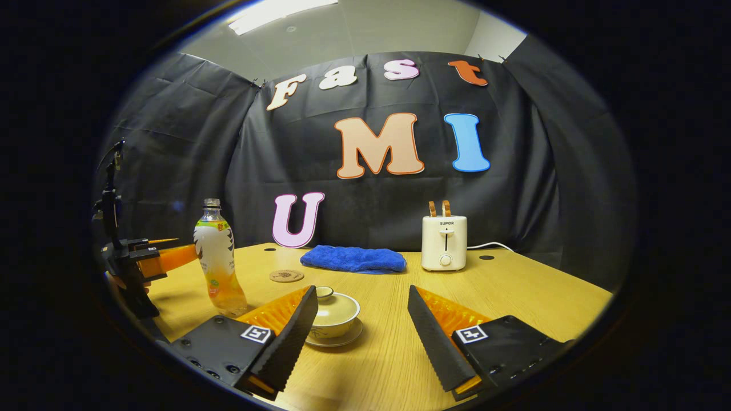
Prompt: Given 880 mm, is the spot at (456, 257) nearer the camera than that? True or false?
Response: true

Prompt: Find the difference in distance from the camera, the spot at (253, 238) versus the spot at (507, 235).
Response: 428 mm

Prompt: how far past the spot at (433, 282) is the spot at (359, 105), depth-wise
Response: 448 mm

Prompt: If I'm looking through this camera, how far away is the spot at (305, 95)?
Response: 976 mm

